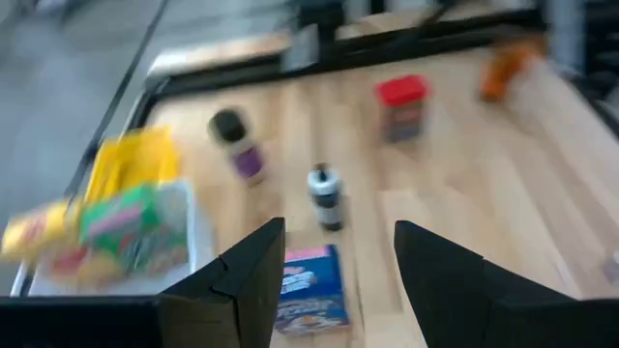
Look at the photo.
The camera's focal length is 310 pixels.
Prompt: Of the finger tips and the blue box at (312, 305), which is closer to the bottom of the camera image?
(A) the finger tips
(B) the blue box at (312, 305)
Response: (B) the blue box at (312, 305)

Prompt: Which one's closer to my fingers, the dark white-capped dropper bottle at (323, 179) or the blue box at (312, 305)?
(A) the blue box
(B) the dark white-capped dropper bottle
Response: (A) the blue box

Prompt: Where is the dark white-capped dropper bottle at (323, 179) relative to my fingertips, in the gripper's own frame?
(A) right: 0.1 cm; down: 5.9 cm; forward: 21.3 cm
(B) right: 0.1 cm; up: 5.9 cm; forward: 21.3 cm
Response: (A) right: 0.1 cm; down: 5.9 cm; forward: 21.3 cm

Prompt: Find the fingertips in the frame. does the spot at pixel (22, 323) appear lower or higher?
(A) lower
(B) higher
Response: (A) lower

